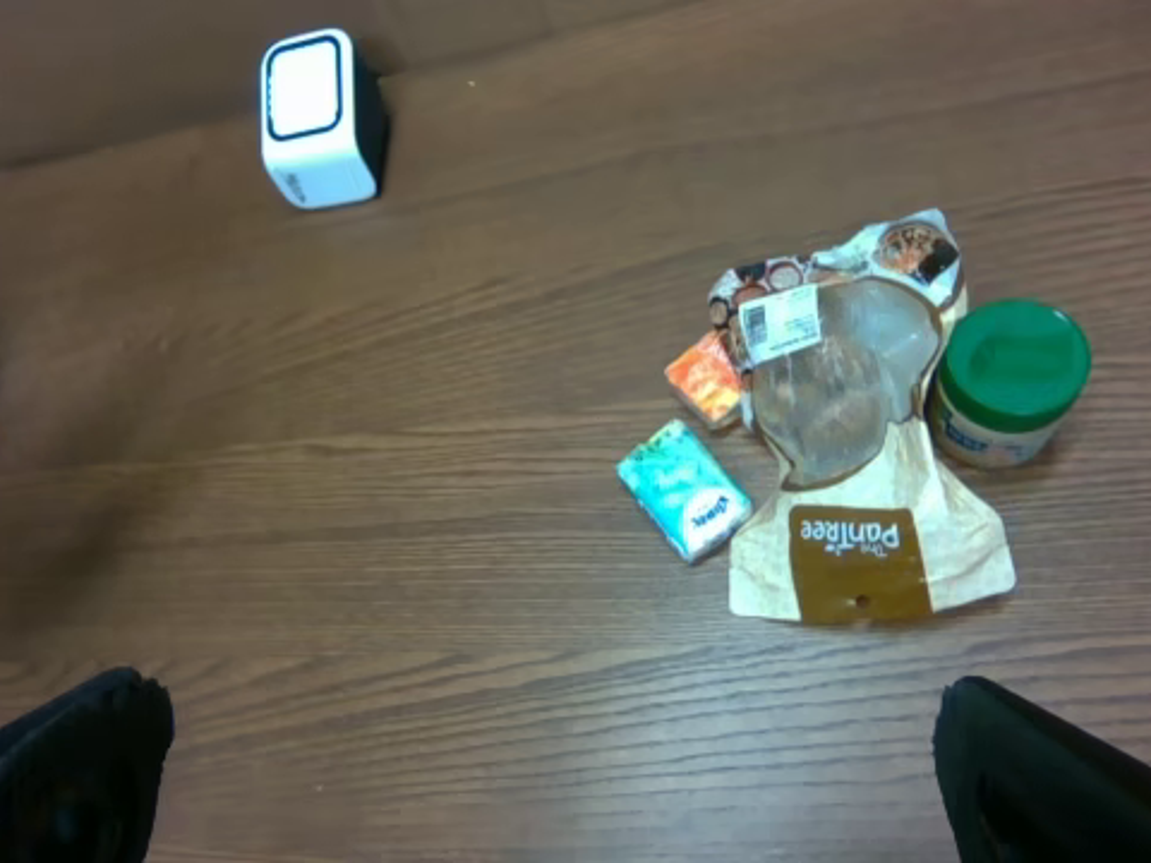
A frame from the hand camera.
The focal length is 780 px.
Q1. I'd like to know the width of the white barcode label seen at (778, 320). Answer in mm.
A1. Around 42 mm, I'd say.

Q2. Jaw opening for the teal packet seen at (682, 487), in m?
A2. I'd estimate 0.050 m.

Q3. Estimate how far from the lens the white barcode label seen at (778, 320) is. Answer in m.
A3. 0.447 m or so.

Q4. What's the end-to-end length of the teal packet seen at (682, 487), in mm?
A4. Looks like 76 mm.

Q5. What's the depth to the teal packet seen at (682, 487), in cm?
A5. About 46.9 cm.

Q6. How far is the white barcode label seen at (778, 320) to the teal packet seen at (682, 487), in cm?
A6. About 11.3 cm.

